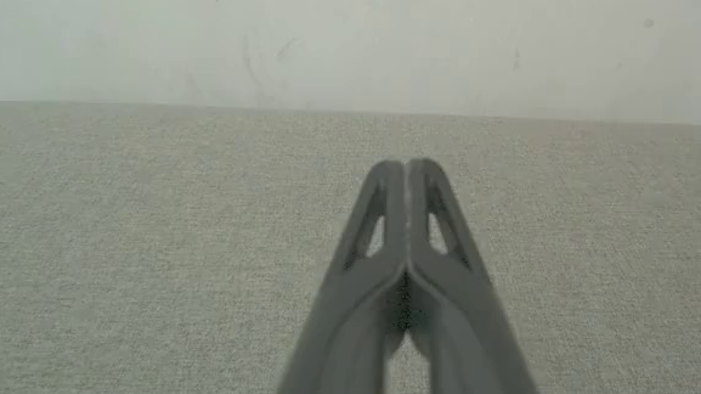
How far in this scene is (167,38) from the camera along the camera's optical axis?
594mm

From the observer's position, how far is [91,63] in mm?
617

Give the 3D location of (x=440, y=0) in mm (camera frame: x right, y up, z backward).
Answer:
(85, 186, -546)

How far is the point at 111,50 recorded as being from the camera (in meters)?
0.605

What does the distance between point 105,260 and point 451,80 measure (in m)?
0.387

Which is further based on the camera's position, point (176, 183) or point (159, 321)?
point (176, 183)

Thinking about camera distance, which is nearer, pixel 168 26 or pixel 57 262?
pixel 57 262

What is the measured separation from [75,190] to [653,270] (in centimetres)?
33.1

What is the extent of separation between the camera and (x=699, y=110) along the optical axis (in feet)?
1.953

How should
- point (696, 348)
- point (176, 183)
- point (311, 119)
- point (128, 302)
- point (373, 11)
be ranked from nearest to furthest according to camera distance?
point (696, 348), point (128, 302), point (176, 183), point (311, 119), point (373, 11)

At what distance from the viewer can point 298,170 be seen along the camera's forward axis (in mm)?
388

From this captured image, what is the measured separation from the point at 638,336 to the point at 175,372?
203 millimetres

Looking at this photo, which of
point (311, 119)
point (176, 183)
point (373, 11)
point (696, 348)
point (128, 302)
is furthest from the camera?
point (373, 11)

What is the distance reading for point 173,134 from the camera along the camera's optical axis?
435mm

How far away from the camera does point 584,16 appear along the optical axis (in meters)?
0.543

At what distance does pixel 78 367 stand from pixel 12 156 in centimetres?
20.7

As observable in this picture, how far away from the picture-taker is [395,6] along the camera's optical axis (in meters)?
0.553

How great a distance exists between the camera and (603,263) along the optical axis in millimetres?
309

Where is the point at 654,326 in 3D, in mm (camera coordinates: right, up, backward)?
(143, -62, -272)

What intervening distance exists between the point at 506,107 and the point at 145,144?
35.9 centimetres

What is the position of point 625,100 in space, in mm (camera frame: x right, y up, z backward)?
(290, 101, -595)

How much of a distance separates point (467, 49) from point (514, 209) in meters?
0.274
